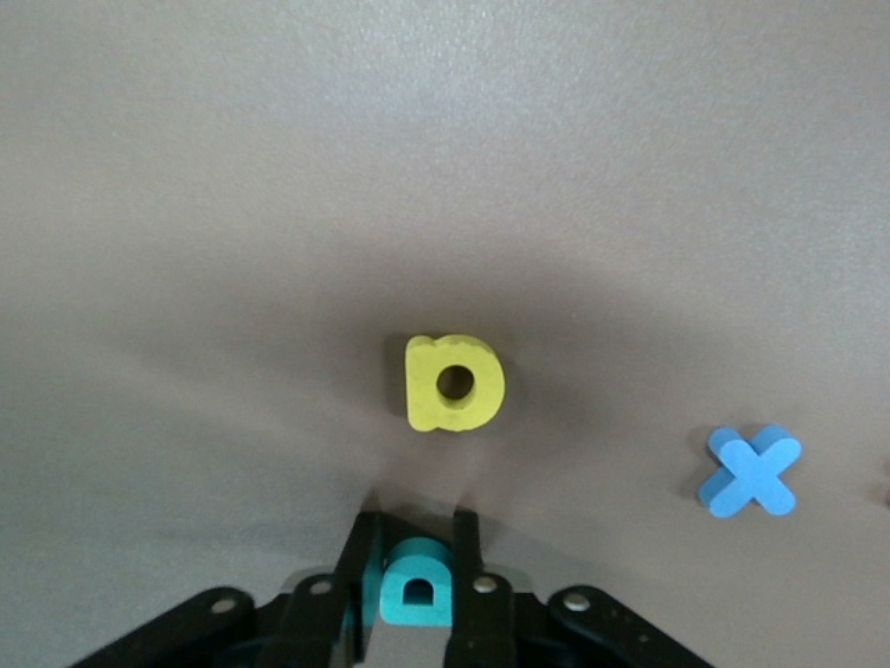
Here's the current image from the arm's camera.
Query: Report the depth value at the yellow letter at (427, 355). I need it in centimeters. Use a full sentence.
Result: From the viewpoint of this photo, the yellow letter at (427, 355) is 13.4 cm away.
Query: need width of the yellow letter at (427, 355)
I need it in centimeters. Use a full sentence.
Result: The estimated width of the yellow letter at (427, 355) is 2.5 cm.
